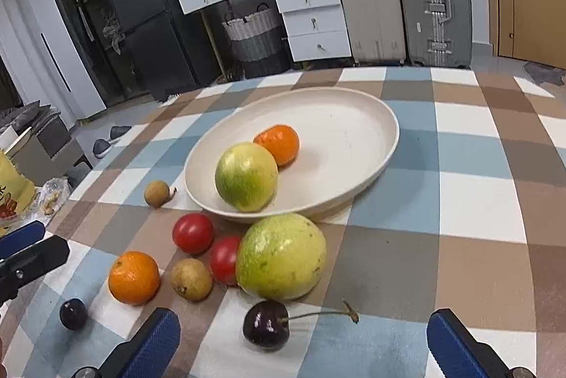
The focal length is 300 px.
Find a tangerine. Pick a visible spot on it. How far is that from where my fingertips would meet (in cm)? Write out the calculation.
Where the fingertips would meet: pixel (306, 311), depth ≈ 12.9 cm
Tangerine: pixel (277, 145), depth ≈ 26.5 cm
Ahead = object depth - fingertip depth = 26.5 - 12.9 = 13.6 cm
Right of the fingertips ≈ -2.5 cm
Down from the fingertips ≈ -11.2 cm
Straight-line distance = sqrt(ahead^2 + right^2 + down^2) = sqrt(13.6^2 + (-2.5)^2 + (-11.2)^2) = 17.8 cm
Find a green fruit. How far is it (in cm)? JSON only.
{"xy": [246, 177], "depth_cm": 23.0}
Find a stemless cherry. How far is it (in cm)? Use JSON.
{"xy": [73, 314], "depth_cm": 20.1}
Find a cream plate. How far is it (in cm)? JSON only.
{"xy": [347, 135], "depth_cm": 30.1}
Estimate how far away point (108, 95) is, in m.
2.906
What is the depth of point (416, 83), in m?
0.370
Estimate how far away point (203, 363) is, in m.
0.176
